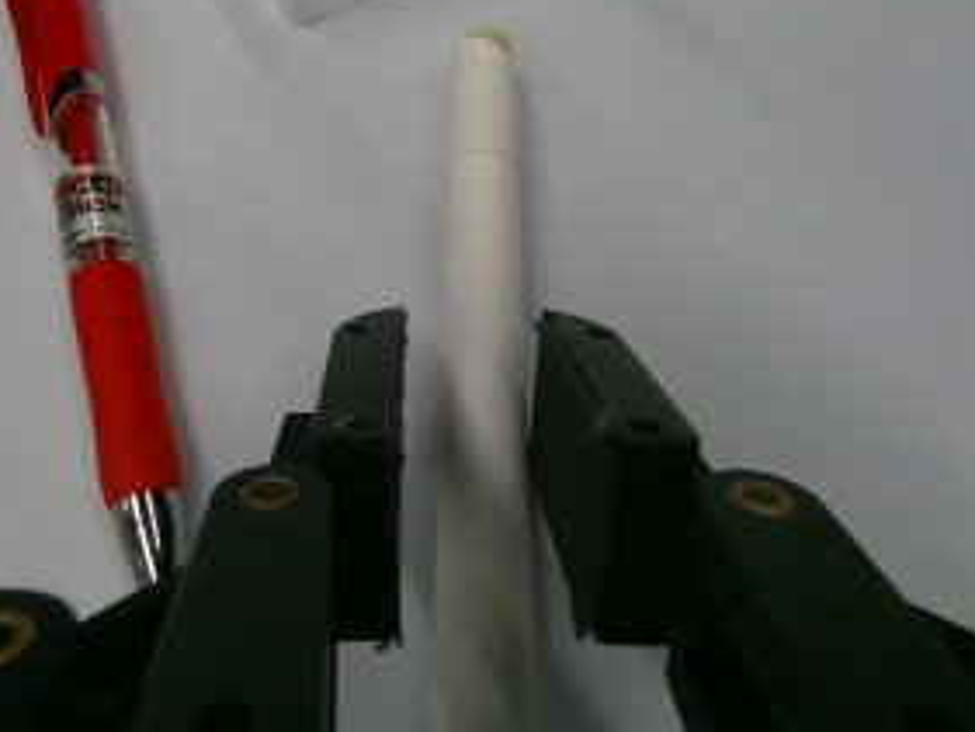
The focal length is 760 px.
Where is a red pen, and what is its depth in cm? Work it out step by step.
Position in the image: (137, 459)
Edges: (65, 252), (130, 240)
Span in pixels = sqrt((130 - 65)**2 + (252 - 240)**2) = 66 px
Real span ~ 1.0 cm
Distance = focal length * real span / span in pixels = 760 * 1.0 / 66 = 11.5 cm
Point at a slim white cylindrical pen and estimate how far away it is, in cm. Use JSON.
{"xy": [484, 563], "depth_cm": 8.2}
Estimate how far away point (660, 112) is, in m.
0.139
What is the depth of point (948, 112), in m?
0.136
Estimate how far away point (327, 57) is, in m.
0.149
